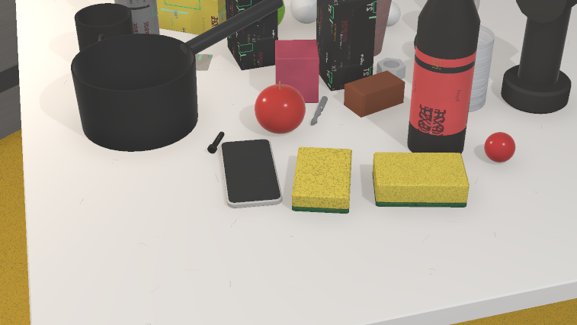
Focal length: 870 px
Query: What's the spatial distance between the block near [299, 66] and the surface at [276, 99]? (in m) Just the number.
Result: 0.10
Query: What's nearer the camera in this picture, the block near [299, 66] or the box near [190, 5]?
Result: block
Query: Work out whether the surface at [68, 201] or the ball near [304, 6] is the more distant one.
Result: ball near [304, 6]
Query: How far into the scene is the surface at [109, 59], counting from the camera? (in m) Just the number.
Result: 1.26
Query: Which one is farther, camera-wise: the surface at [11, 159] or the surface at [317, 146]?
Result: surface at [11, 159]
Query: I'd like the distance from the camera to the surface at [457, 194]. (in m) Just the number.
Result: 1.05
